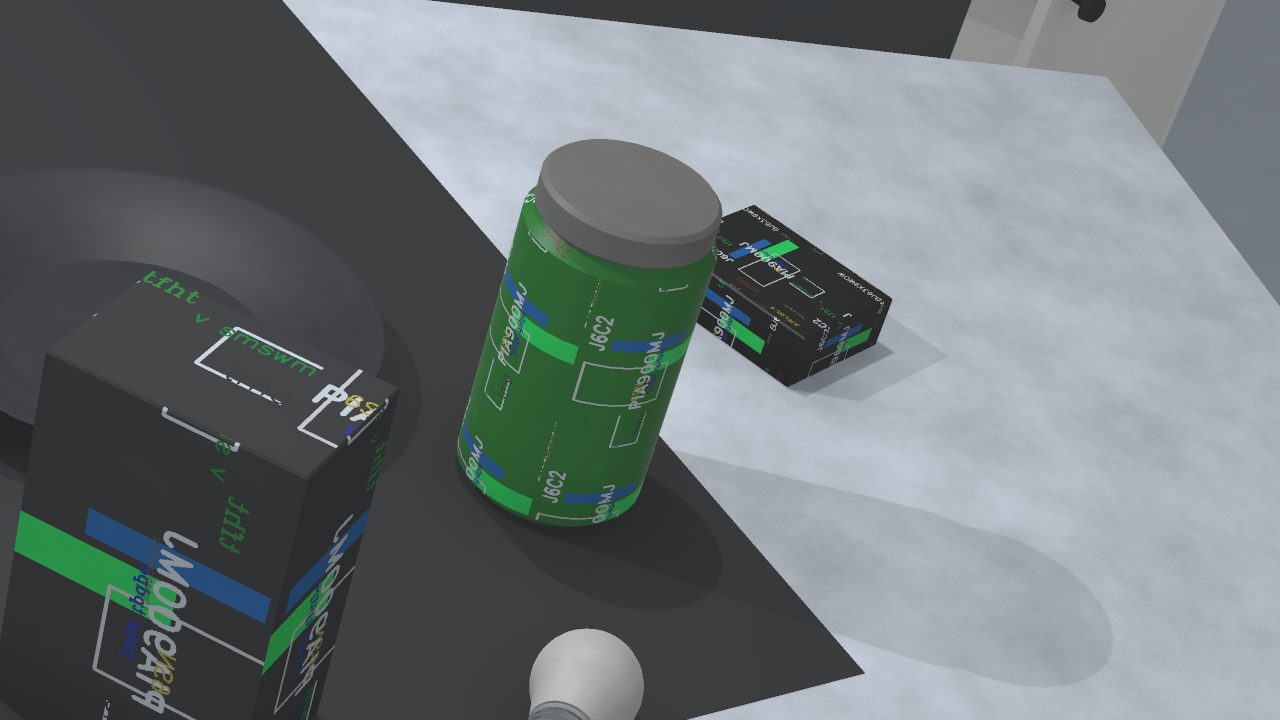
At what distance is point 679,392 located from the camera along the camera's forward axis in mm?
1133

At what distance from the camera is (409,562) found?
98.7 centimetres

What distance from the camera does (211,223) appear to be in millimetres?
1115

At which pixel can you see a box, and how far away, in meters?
(188, 516), 0.800 meters

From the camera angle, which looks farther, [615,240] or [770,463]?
[770,463]

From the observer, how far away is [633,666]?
3.001ft

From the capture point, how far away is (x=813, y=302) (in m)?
1.17

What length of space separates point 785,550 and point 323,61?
39.9cm

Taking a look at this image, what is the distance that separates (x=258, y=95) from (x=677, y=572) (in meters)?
0.37

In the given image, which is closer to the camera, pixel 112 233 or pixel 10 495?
pixel 10 495

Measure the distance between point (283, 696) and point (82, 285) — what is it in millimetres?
287

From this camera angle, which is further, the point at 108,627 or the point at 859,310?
the point at 859,310

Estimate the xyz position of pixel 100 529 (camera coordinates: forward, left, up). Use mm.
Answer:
(817, 175, -55)

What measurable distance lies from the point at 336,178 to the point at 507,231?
0.280 ft

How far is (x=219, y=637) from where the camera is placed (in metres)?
0.82

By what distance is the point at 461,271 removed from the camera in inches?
45.91

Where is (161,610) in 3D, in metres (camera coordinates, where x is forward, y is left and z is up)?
(0.823, 0.156, -0.082)

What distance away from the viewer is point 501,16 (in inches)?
54.54
